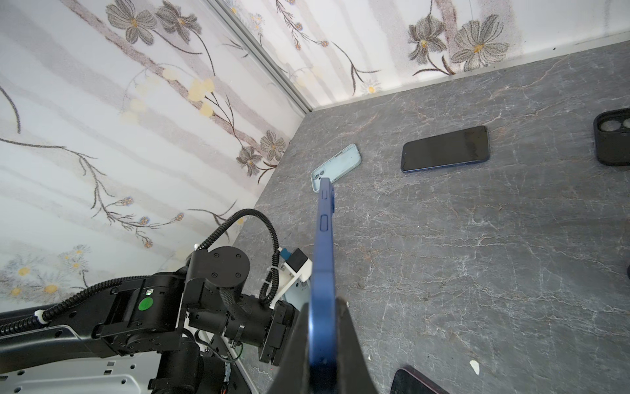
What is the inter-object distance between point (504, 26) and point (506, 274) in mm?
428

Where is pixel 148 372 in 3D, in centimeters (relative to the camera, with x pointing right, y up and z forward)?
(-28.6, -28.1, 36.4)

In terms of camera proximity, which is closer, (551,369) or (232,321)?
(551,369)

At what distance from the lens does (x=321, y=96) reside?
83.4cm

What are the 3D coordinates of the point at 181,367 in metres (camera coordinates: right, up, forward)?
(-0.249, -0.294, 0.391)

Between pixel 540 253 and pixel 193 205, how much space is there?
2.621ft

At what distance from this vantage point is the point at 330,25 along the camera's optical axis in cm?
58.9

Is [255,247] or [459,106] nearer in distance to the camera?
[459,106]

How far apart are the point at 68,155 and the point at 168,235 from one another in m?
0.281

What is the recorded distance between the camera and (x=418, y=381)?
0.277 metres

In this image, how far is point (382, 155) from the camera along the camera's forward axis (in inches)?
20.35

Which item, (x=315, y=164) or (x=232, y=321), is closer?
(x=232, y=321)

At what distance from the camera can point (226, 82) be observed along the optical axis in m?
0.725

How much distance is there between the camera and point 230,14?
69.3 centimetres

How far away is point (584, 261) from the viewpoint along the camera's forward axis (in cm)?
24.6

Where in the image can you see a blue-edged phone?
(324, 255)

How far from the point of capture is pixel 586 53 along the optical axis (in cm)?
35.2

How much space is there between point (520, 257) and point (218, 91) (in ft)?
2.682
